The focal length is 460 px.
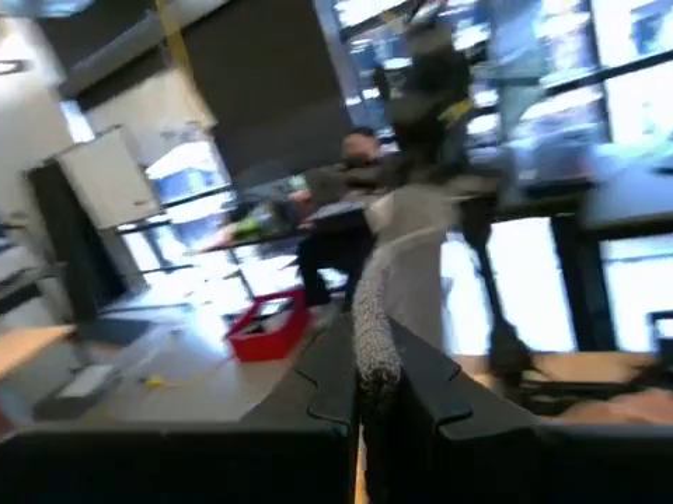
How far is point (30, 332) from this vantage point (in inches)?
96.31

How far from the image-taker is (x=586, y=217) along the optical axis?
1029mm

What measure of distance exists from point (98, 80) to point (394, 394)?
4.219 meters

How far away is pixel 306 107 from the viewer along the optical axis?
3095 mm

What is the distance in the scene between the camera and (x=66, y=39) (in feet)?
11.433

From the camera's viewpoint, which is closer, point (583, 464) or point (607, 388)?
point (583, 464)

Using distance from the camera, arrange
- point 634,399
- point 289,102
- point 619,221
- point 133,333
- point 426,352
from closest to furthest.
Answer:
point 426,352, point 634,399, point 619,221, point 289,102, point 133,333

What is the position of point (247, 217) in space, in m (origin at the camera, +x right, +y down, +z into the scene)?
(-0.560, -0.214, 2.824)

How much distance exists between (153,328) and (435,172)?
4.206m

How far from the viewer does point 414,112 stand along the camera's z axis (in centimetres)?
42.5

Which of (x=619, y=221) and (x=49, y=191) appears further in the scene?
(x=49, y=191)

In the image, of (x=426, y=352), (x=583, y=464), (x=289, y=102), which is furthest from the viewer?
(x=289, y=102)

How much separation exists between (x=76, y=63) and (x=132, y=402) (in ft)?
8.839

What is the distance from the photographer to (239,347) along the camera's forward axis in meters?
2.965

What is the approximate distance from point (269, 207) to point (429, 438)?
270.8 cm

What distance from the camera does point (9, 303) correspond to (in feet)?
9.966

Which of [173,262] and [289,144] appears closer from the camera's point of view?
[289,144]

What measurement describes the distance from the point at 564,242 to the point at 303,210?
1764 millimetres

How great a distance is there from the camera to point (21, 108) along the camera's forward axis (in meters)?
3.621

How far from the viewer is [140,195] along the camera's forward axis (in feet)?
12.046

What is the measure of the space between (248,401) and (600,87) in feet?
9.107

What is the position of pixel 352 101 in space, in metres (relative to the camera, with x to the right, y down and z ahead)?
(0.102, -0.997, 3.012)

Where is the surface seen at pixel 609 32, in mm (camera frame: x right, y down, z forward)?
(1546, -1247, 2619)
